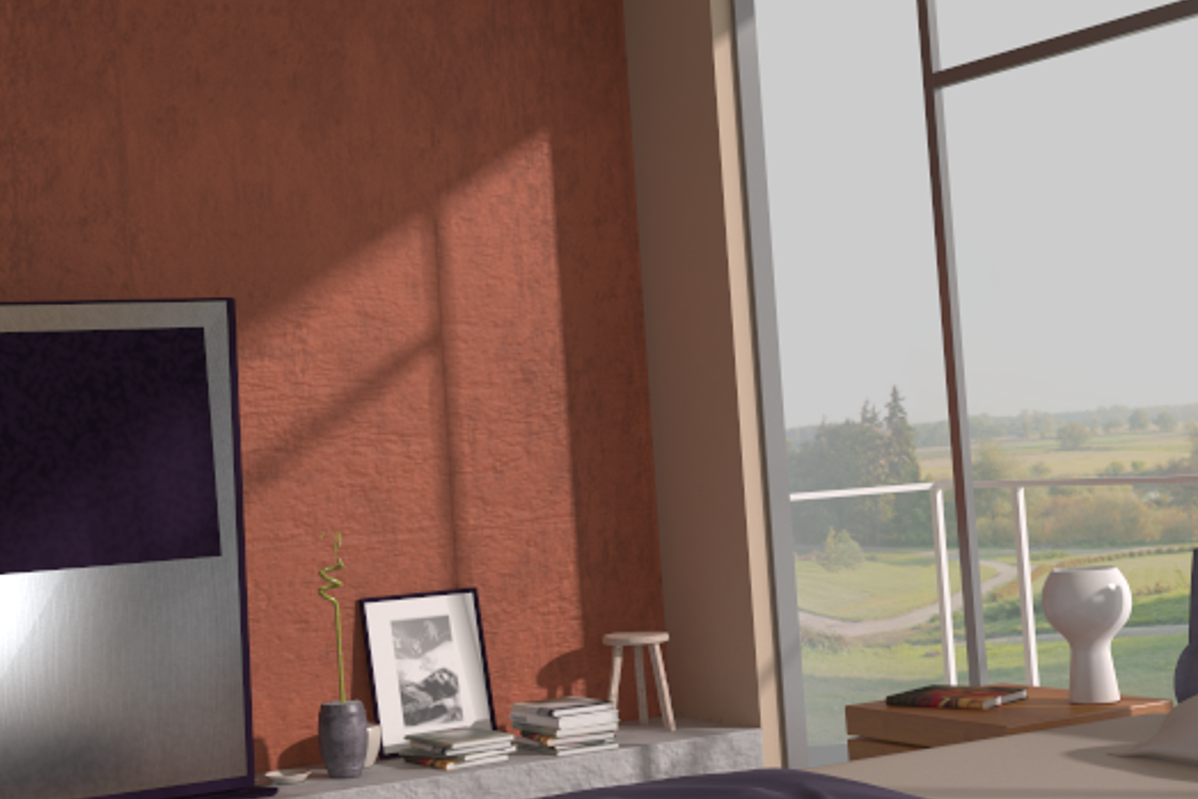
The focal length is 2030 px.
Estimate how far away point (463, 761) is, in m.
6.830
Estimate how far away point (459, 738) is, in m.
6.845
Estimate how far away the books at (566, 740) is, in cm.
700.2
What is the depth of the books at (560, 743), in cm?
702.4
